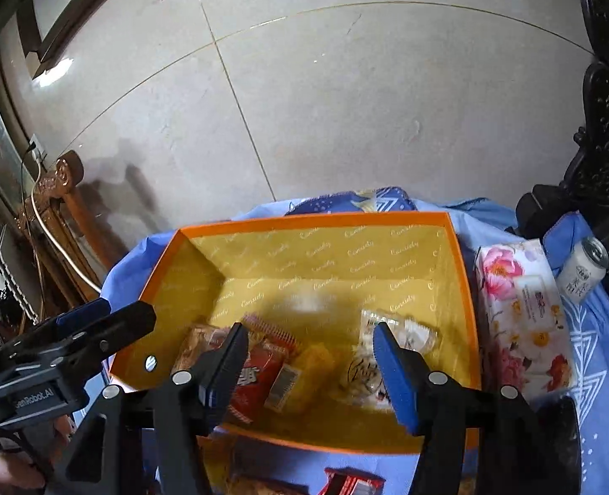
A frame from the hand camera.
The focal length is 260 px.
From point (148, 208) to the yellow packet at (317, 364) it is 0.51 m.
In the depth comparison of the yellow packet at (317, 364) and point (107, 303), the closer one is point (107, 303).
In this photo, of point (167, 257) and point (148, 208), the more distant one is point (148, 208).
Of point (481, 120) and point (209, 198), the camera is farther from point (209, 198).
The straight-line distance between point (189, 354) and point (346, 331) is 0.20 m.
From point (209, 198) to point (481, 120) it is 0.47 m.
